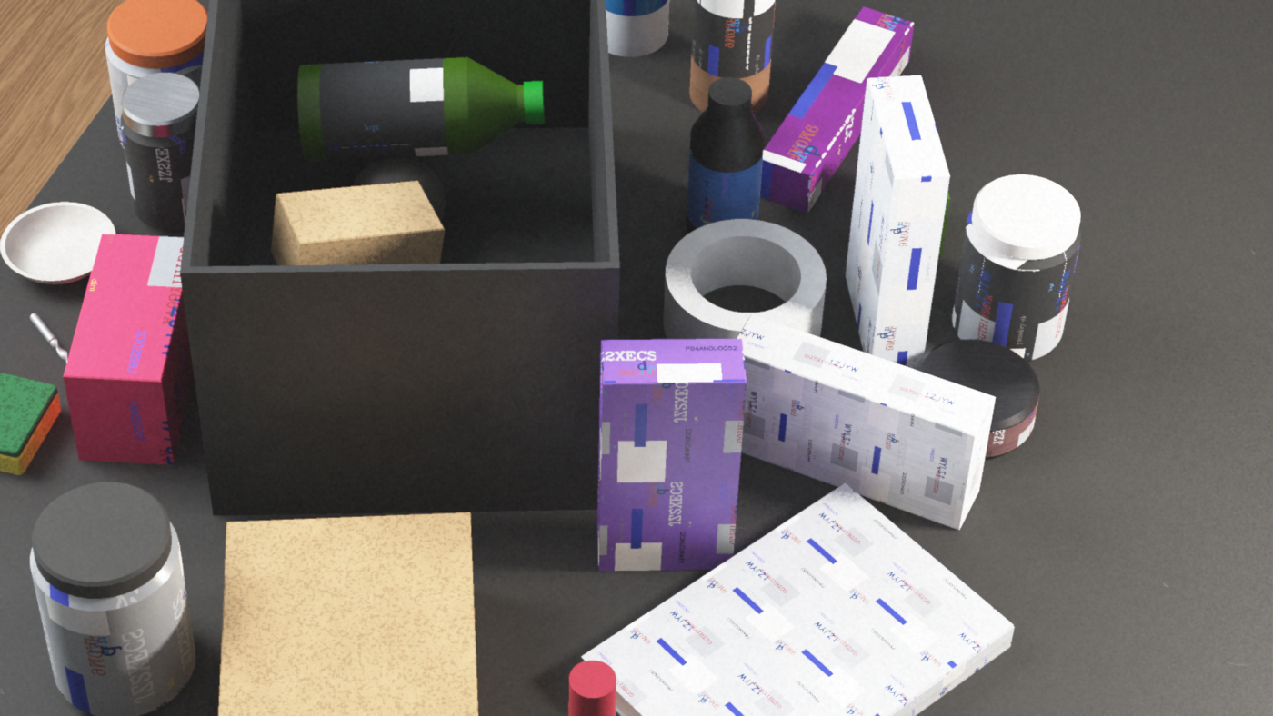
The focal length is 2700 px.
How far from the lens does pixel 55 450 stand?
1.79 meters

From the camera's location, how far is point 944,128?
2.04 meters

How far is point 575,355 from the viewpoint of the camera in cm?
165.9

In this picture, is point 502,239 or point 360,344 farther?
point 502,239

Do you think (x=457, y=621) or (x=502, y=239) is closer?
(x=457, y=621)

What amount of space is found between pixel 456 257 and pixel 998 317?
0.39m

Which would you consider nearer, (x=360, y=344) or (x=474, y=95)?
(x=360, y=344)

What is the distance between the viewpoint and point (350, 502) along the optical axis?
5.736 ft

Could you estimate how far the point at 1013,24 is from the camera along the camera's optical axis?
2123 mm

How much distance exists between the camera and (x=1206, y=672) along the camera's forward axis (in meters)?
1.68

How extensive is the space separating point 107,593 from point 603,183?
40.9 cm

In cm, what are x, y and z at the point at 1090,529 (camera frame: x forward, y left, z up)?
(176.2, -29.6, -11.2)

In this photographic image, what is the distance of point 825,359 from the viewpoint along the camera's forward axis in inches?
68.32

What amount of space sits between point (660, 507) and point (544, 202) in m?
0.36

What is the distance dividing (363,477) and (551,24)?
0.40 m

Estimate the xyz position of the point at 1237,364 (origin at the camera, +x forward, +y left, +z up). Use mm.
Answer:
(1870, -416, -5)

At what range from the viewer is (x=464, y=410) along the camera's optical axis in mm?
1690

